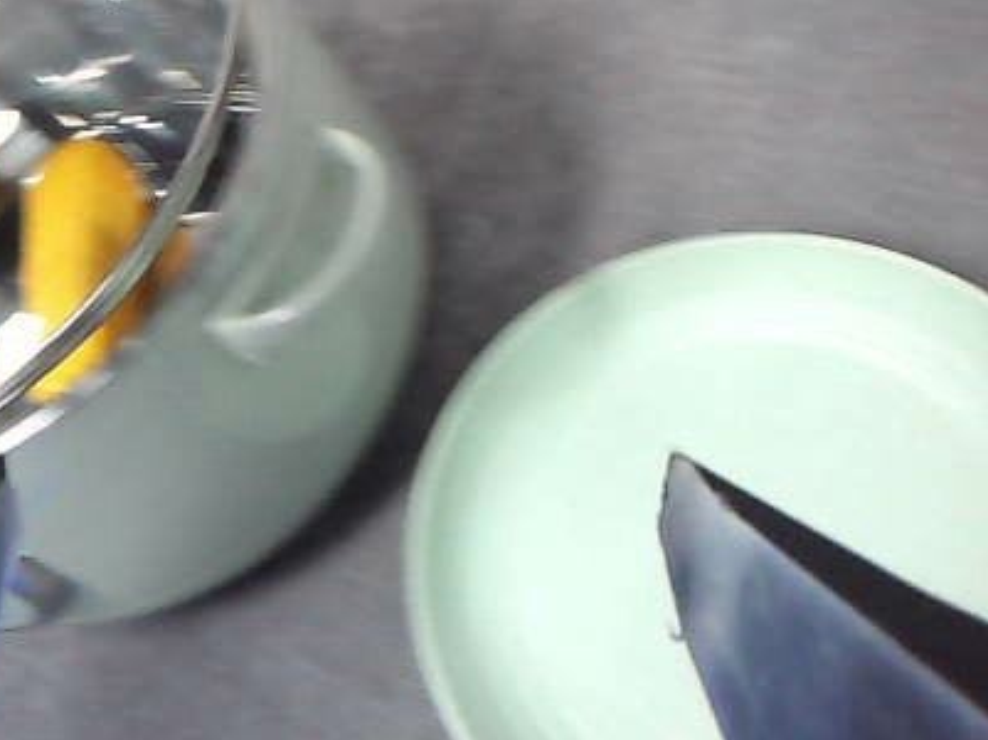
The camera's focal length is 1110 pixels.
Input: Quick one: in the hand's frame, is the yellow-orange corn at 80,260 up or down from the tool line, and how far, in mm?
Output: 72 mm down
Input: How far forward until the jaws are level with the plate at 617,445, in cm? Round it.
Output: around 21 cm
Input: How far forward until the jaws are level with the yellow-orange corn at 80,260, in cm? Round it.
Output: around 27 cm
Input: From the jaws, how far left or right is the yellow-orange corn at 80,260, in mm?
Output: 95 mm to the left
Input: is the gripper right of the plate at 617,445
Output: no
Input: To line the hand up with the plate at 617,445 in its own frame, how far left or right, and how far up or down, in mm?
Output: 92 mm to the right and 115 mm down
